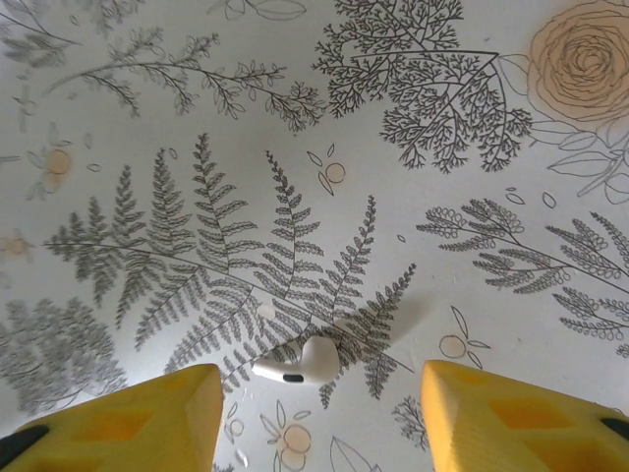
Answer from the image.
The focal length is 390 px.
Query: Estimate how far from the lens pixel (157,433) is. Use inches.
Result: Roughly 2.4 in
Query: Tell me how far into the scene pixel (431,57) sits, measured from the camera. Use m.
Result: Roughly 0.134 m
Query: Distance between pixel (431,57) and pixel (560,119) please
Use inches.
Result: Roughly 1.9 in
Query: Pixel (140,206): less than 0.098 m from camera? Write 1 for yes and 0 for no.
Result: 0
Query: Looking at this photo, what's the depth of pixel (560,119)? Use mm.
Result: Roughly 124 mm
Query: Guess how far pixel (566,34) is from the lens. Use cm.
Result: Roughly 12.4 cm
